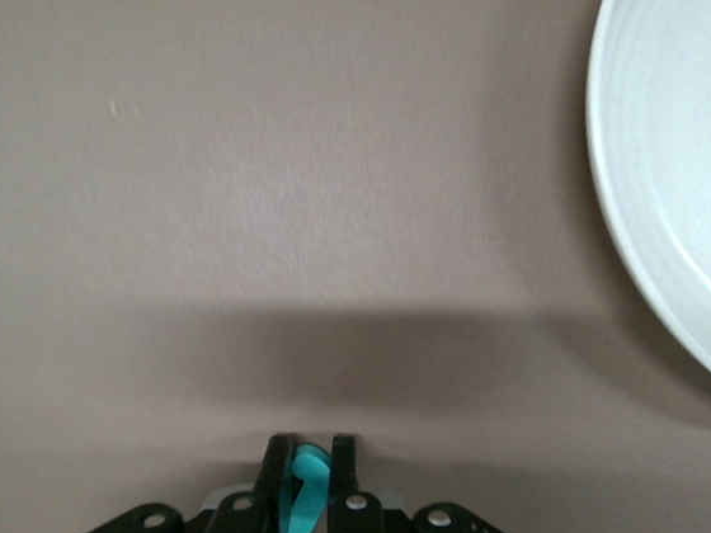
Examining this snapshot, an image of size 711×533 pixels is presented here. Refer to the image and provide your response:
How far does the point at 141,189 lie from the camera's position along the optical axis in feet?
0.525

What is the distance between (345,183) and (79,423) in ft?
0.388

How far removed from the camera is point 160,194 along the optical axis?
160mm

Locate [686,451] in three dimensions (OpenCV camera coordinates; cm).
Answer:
(11.0, 6.1, 16.3)

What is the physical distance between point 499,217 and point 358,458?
0.092 metres

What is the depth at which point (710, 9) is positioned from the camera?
0.160 meters

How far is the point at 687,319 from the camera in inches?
5.72

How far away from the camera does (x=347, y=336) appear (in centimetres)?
16.1

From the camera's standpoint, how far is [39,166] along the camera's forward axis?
0.523 ft

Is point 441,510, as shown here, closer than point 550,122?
Yes

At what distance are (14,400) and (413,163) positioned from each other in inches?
6.03

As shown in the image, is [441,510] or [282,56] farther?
[282,56]

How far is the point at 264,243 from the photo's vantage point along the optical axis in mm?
161

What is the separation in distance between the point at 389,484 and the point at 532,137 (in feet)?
0.405

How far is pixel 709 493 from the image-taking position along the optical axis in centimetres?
16.3

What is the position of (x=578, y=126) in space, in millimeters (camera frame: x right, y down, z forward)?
(73, -46, 164)

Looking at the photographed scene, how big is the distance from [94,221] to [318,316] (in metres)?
0.080

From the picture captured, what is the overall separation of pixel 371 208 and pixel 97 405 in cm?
11.1

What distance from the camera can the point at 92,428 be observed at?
0.517 ft

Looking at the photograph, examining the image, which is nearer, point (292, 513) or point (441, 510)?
point (441, 510)

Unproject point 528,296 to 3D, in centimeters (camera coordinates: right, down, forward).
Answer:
(5.7, 1.0, 16.3)
